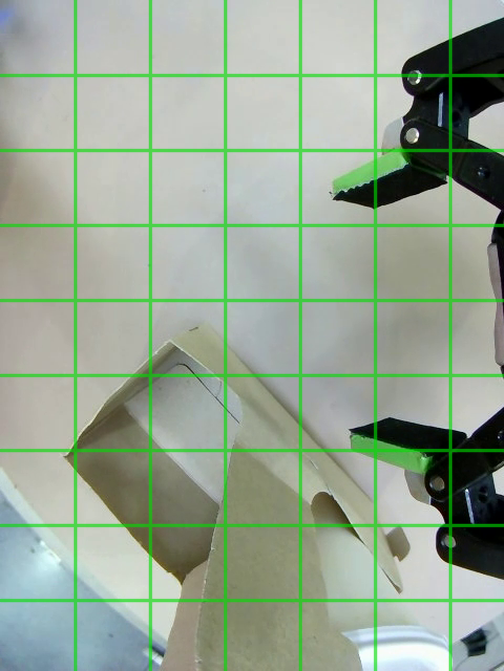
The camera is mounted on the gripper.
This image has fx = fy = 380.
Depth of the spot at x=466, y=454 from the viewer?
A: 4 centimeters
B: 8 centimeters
B
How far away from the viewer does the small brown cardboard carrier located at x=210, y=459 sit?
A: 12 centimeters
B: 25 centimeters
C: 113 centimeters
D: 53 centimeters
B
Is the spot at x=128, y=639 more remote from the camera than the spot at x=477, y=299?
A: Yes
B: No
A
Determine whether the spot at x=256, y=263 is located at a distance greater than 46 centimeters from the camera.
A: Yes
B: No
B
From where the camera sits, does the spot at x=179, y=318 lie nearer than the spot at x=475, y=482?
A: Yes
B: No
B
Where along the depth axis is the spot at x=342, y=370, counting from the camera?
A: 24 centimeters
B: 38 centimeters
A
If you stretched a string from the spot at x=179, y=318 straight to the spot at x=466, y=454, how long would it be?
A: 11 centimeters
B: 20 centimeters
B
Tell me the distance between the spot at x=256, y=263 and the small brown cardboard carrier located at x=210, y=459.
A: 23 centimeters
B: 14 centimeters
B
